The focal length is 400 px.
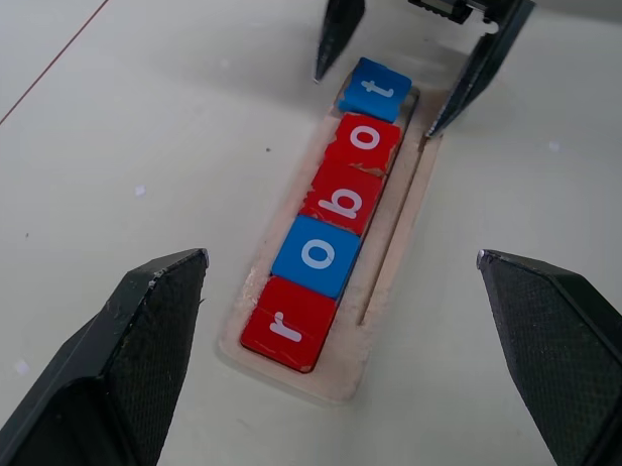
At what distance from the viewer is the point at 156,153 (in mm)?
213

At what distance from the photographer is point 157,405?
0.07 meters

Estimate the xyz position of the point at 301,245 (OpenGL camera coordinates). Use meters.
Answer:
(-0.004, -0.006, -0.178)

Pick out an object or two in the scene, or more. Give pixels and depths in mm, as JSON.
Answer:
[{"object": "letter blocks", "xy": [335, 223], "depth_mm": 182}]

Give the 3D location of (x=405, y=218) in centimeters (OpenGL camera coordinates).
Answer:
(4.5, 0.7, -19.0)

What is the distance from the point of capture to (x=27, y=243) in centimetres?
19.2

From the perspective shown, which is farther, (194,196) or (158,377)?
(194,196)

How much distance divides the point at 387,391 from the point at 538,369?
9.3 cm

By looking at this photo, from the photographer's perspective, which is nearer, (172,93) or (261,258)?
(261,258)

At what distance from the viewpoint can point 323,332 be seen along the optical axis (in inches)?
6.45

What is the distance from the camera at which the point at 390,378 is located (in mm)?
162

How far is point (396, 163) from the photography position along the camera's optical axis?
20.1cm

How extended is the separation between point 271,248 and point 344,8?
5.09 inches

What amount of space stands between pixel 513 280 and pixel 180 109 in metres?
0.20

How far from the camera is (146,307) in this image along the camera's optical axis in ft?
0.22

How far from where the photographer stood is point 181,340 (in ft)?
0.27

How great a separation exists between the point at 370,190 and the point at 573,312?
0.13 m

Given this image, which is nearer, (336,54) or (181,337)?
(181,337)
